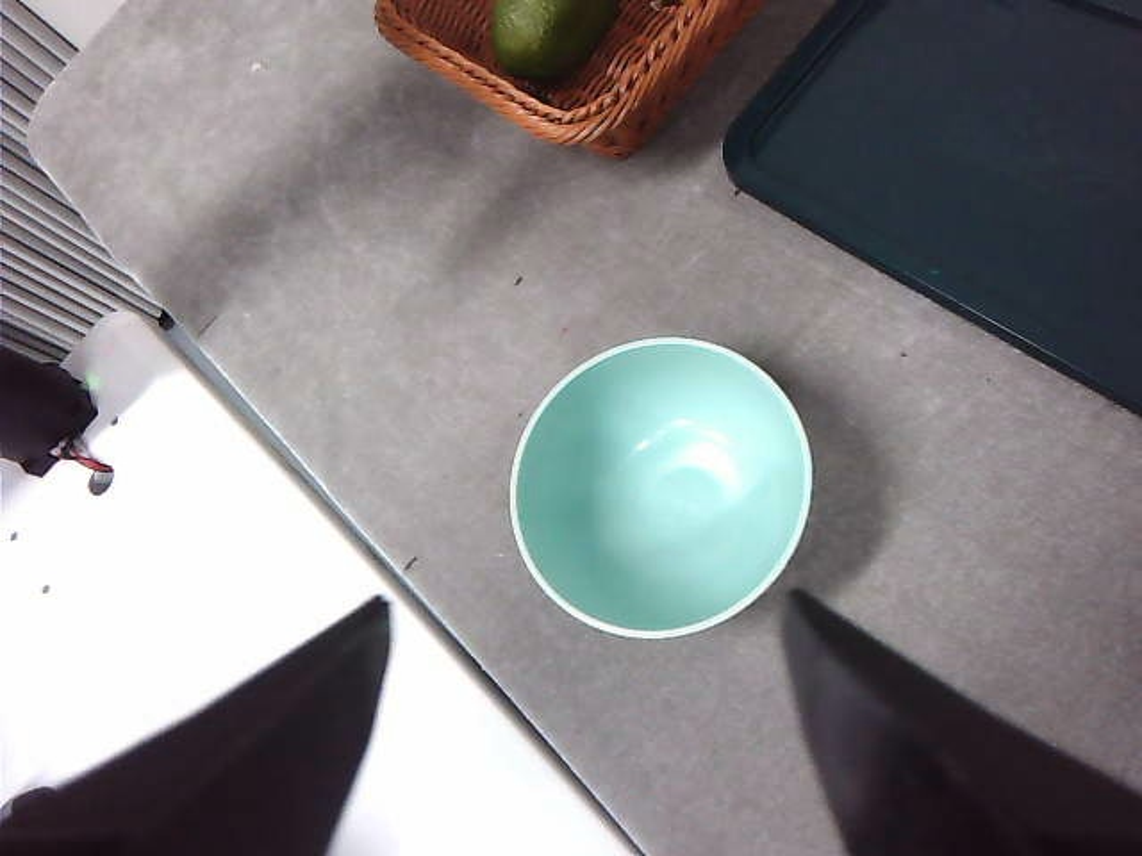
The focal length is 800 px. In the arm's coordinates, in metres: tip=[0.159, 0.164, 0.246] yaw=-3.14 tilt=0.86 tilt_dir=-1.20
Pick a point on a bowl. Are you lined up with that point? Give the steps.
Bowl: at (661, 487)
Spot straight below the gripper: (800, 720)
Gap right in the image ≈ -0.051 m
Gap up in the image ≈ 0.098 m
Image right, in the arm's axes = (cos(yaw), sin(yaw)) = (cos(-3.14), sin(-3.14)) = (-1.000, -0.002)
Image up, in the arm's axes = (-sin(yaw), cos(yaw)) = (0.002, -1.000)
Move = gap right × image right + gap up × image up = -0.051 × (-1.000, -0.002) + 0.098 × (0.002, -1.000) = (0.051, -0.098) m
Target = tip + move = (0.159, 0.164) + (0.051, -0.098) = (0.210, 0.066) m
Length of the move = √(0.051² + (-0.098)²) = 0.110 m
Lined up (within 0.02 m)? 0.110 ≥ 0.02, so no
